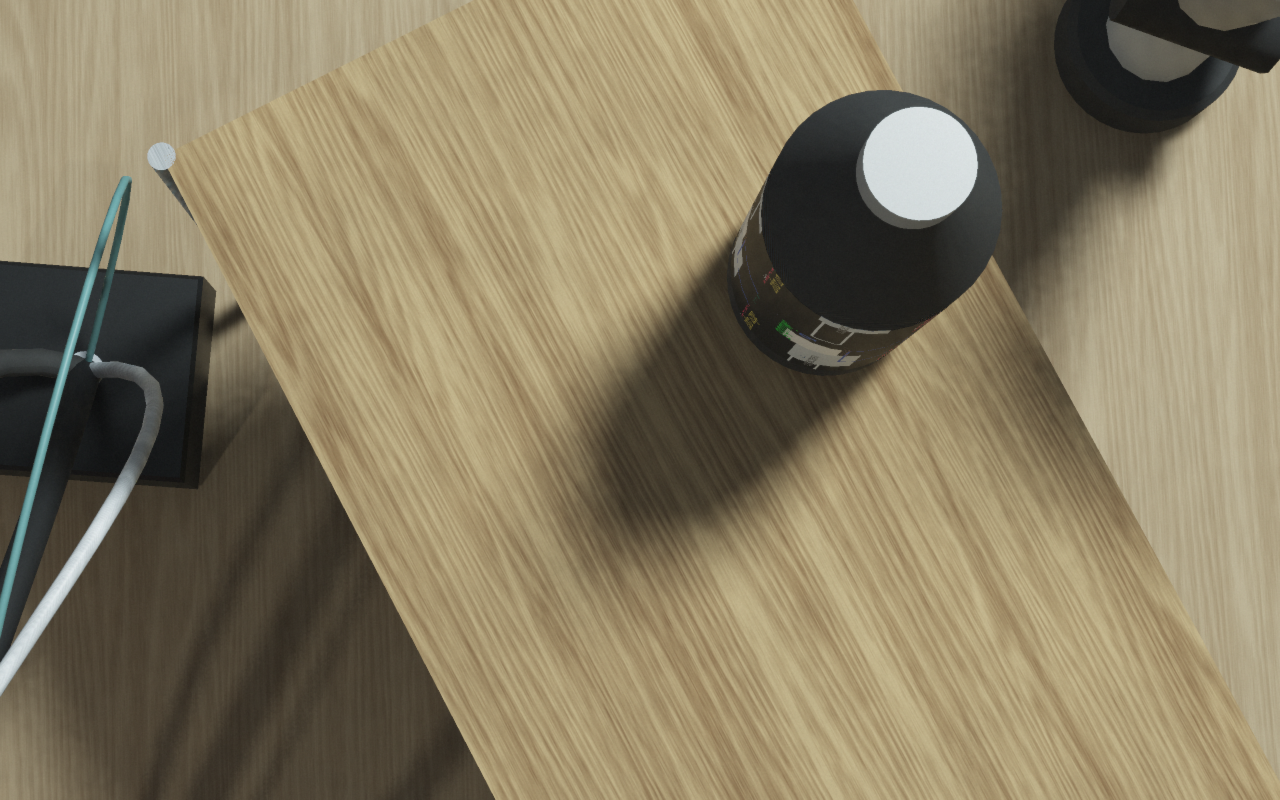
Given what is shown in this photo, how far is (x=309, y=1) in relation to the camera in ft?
3.623

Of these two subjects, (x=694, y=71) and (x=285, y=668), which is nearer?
(x=694, y=71)

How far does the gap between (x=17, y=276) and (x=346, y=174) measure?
312 mm

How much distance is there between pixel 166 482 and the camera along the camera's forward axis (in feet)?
3.407

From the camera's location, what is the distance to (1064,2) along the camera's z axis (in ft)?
3.687

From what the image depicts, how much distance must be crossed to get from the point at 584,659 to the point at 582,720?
0.066 feet

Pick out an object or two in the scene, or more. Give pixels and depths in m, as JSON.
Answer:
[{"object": "bottle", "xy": [863, 232], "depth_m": 0.624}]

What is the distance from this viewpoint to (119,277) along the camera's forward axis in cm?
103.8

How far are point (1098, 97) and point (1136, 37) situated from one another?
4.5 cm

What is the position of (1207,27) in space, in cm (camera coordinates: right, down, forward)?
(24.2, -15.9, 98.2)

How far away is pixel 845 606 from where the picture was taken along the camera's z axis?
0.775m

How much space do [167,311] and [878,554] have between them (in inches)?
15.86

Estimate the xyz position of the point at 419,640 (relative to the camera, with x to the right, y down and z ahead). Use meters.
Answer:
(-0.073, 0.080, 0.766)

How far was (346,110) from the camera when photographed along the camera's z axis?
784 mm

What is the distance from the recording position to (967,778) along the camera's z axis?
771 mm

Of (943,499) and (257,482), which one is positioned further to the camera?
(257,482)

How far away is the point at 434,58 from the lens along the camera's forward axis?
30.99 inches

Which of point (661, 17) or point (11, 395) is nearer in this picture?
point (661, 17)
